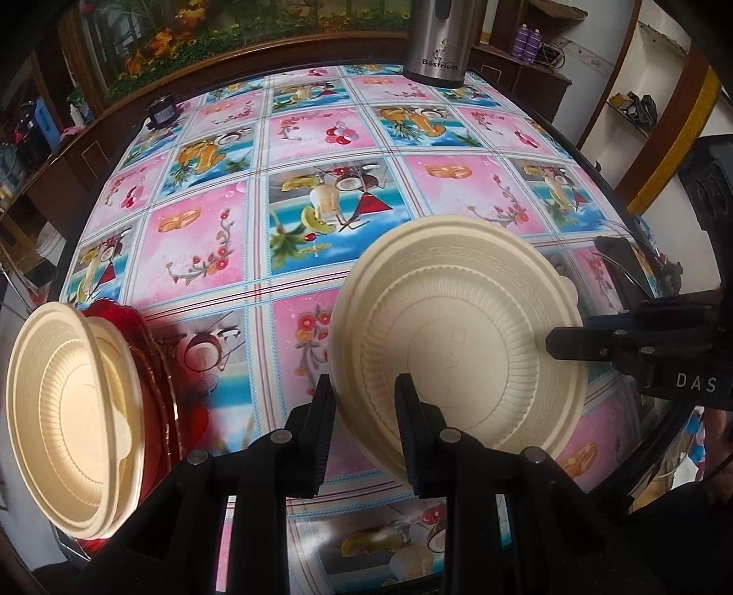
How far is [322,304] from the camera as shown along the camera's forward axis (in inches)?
7.86

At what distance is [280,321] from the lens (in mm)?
193

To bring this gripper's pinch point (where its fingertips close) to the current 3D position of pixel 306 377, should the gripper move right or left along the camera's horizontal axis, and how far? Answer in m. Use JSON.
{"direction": "left", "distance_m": 0.039}

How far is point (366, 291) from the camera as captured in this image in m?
0.134

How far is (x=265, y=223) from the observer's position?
0.232m

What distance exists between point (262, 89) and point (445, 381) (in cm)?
56.3

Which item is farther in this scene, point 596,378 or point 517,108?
point 517,108

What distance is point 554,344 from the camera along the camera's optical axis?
136 mm

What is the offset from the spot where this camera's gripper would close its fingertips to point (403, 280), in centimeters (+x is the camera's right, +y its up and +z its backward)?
(2.2, 5.1, -3.1)

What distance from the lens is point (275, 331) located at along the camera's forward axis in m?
0.189

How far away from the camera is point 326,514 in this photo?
136 millimetres

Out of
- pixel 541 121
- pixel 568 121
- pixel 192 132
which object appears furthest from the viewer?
pixel 568 121

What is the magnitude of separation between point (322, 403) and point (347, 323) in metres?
0.039

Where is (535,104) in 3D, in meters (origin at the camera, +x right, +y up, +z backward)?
(0.937, 1.129, -1.030)

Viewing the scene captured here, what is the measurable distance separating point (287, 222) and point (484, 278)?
168 millimetres

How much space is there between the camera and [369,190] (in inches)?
9.92

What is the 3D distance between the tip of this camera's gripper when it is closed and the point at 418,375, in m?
0.042

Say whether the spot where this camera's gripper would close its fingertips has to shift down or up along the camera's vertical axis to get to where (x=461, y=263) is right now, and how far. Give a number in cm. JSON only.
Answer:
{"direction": "up", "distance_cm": 6.2}

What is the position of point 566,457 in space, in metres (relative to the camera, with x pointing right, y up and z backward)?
(0.149, -0.111, -0.148)

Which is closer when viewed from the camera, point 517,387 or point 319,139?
point 517,387

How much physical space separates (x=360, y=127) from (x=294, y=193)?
0.480 ft

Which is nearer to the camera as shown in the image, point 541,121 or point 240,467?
point 240,467

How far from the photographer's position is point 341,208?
24.1cm

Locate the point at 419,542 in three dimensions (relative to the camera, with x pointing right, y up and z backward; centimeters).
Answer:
(3.3, -14.4, -12.7)

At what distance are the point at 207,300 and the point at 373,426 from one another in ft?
0.543

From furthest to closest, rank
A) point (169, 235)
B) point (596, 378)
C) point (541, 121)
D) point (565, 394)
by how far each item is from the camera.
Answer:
point (541, 121), point (169, 235), point (596, 378), point (565, 394)

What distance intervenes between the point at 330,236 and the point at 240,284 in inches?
3.27
